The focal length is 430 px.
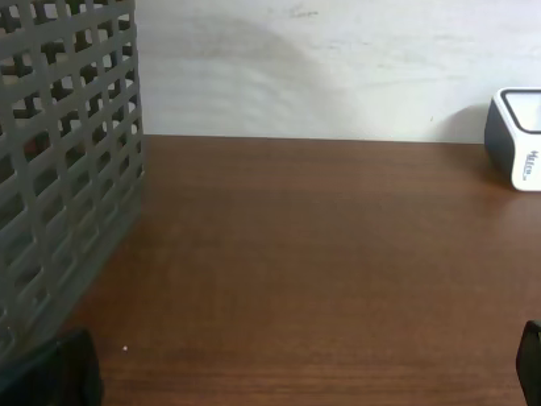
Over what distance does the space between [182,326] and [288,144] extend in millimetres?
340

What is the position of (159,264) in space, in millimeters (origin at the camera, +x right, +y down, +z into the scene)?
(-97, 54, 390)

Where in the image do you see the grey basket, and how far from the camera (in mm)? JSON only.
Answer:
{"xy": [8, 156], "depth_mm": 244}

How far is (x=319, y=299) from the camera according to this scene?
0.342 meters

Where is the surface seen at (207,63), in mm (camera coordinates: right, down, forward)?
(-86, -191, 596)

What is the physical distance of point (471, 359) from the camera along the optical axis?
0.931ft

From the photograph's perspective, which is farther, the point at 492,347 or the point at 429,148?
the point at 429,148

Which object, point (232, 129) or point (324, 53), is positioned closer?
point (324, 53)

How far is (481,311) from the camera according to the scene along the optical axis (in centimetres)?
32.0

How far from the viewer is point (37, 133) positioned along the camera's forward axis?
0.870 feet

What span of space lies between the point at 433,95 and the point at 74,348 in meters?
0.575

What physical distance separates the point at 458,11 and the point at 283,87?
9.72 inches

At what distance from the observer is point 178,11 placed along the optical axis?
1.861 feet

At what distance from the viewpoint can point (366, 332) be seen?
31.0 cm

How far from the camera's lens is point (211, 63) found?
1.953ft

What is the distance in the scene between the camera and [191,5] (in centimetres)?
56.1

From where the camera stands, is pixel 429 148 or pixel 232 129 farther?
pixel 232 129

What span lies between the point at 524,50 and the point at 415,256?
13.72 inches
